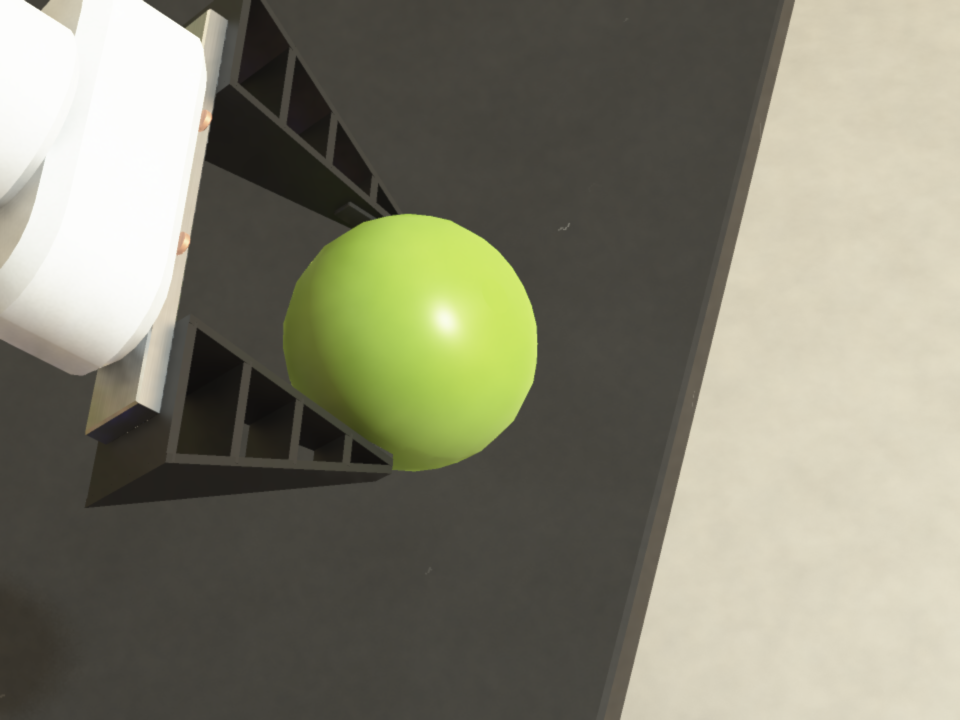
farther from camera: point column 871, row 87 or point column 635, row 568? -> Point column 871, row 87.
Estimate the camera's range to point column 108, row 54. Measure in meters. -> 0.364 meters.
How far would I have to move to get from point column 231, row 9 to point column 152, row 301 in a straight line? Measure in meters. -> 0.095 meters.
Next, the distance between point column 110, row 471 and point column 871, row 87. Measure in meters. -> 1.598 meters.
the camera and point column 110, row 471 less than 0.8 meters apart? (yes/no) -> Yes.
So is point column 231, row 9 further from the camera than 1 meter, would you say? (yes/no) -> No.
